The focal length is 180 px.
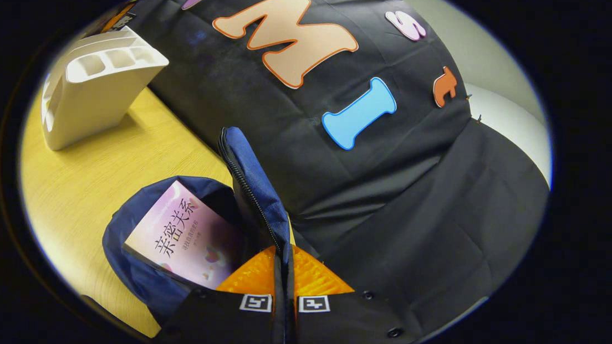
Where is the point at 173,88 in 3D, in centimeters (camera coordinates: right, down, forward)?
(-43.4, -32.4, 40.7)

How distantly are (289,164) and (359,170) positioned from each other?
274 mm

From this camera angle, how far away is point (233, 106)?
1.588 feet

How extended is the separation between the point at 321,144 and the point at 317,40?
39.6 cm

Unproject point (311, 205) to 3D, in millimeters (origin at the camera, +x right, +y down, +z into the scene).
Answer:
(24, 158, 732)

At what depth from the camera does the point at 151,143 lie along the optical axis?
0.291 m

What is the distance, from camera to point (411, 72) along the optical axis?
0.488 m

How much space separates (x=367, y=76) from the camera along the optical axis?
48.3 cm

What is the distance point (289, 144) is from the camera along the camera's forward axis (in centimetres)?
58.1

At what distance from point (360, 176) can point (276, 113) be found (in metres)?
0.418

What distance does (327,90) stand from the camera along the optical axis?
0.498 metres

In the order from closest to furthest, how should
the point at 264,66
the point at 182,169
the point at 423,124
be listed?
1. the point at 182,169
2. the point at 264,66
3. the point at 423,124

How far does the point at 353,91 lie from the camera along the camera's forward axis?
0.510 meters

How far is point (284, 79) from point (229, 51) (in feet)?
0.671

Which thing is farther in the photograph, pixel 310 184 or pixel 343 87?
pixel 310 184

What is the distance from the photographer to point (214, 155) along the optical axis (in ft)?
1.844

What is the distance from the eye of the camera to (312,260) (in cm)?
11.1

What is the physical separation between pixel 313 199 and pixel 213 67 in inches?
26.10

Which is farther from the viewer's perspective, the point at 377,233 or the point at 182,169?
the point at 377,233

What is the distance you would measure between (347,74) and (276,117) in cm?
28.2

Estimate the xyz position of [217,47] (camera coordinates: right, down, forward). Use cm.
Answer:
(-25.4, -42.9, 35.6)

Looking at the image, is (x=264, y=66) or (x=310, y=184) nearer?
(x=264, y=66)

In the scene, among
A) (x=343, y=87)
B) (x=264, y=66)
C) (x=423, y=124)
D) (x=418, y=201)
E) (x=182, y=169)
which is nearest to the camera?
(x=182, y=169)
